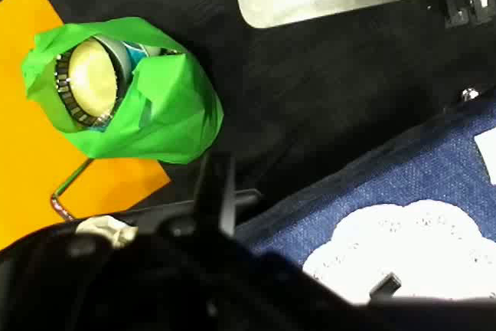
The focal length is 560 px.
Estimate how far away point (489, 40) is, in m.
1.27
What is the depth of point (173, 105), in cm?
109.5
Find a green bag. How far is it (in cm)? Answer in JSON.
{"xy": [167, 100], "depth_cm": 107.0}
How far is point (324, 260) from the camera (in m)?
0.62
